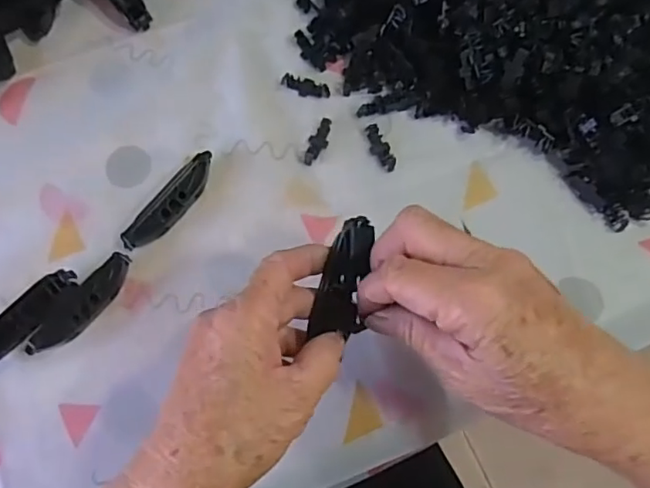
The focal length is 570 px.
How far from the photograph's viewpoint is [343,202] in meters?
0.382

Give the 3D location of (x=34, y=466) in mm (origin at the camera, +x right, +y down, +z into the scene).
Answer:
(-173, 132, 328)

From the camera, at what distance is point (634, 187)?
369 millimetres

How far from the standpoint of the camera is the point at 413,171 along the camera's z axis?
0.389 metres

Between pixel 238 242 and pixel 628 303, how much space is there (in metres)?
0.251

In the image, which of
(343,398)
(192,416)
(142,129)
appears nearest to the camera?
(192,416)

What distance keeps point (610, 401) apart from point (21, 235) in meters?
0.354

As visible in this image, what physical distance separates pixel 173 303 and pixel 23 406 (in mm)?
109

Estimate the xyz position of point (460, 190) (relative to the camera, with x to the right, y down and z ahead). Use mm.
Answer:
(91, -36, 387)

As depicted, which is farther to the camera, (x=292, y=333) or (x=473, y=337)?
(x=292, y=333)

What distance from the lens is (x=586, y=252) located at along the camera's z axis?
1.242 feet

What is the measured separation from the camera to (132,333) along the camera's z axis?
0.356 m

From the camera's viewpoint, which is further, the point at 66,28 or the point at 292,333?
the point at 66,28

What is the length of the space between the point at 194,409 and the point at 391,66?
0.904 ft

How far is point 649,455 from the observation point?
0.751 ft

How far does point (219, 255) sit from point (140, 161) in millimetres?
89

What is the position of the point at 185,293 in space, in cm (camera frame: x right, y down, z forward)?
(-9.1, 3.2, 36.2)

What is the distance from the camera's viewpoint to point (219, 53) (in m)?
0.412

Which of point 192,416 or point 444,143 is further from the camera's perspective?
point 444,143

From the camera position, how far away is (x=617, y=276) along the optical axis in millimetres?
374

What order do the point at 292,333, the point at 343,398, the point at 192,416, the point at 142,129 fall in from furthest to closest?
the point at 142,129 → the point at 343,398 → the point at 292,333 → the point at 192,416

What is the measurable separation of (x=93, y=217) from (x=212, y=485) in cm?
21.7

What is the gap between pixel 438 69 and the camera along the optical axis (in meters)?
0.397
